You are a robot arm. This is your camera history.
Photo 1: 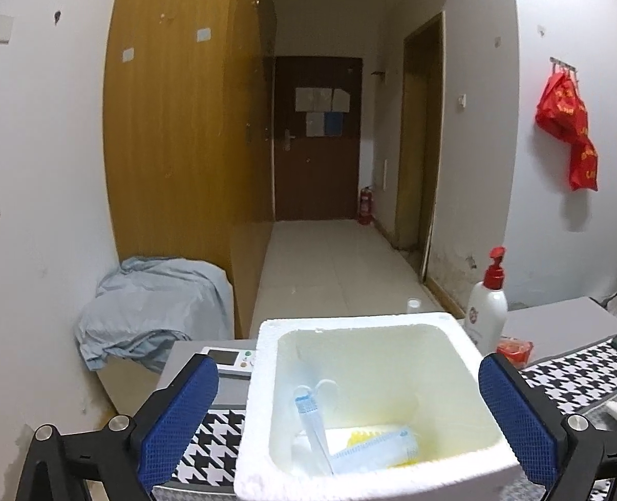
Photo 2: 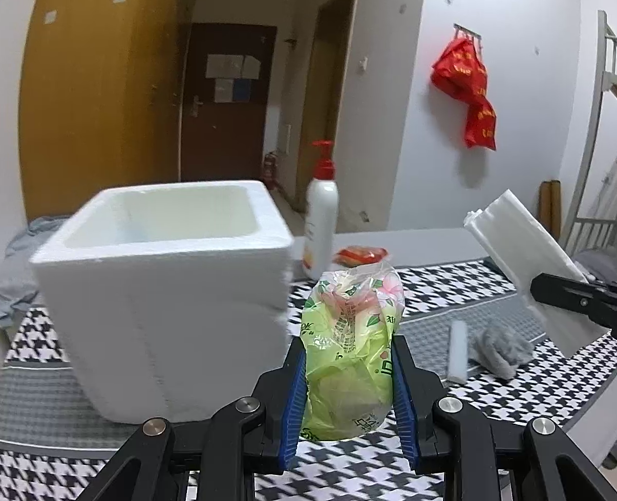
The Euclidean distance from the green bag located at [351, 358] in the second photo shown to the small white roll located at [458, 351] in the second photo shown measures 11.1 inches.
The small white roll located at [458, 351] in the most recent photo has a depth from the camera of 12.7 inches.
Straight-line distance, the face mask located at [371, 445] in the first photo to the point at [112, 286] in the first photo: 50.6 inches.
